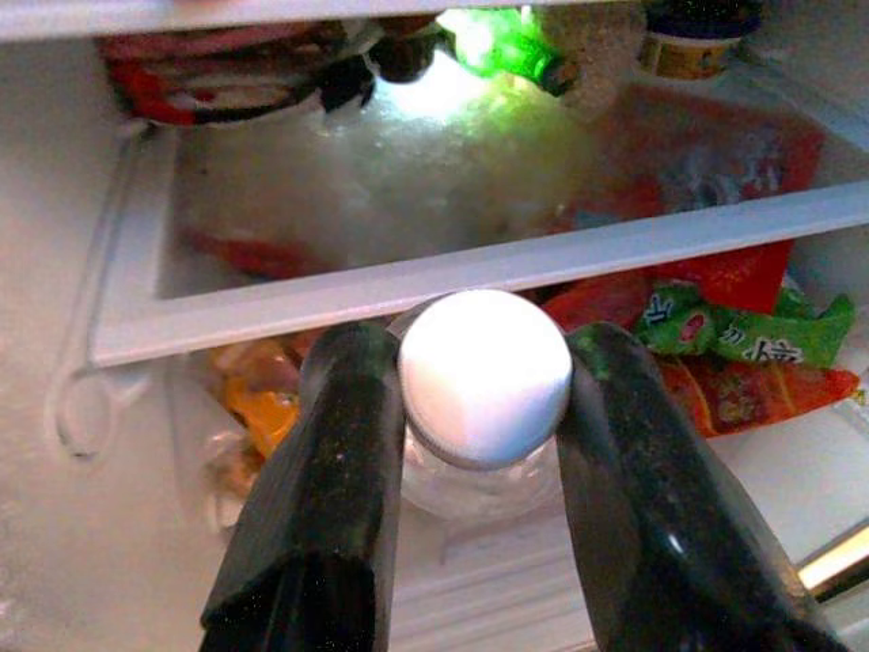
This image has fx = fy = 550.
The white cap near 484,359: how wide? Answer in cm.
Looks like 2.7 cm.
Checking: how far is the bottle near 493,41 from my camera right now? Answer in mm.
Estimated at 488 mm.
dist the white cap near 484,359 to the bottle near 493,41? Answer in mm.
I get 474 mm.
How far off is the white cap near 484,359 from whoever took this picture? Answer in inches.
Close to 3.5 in.
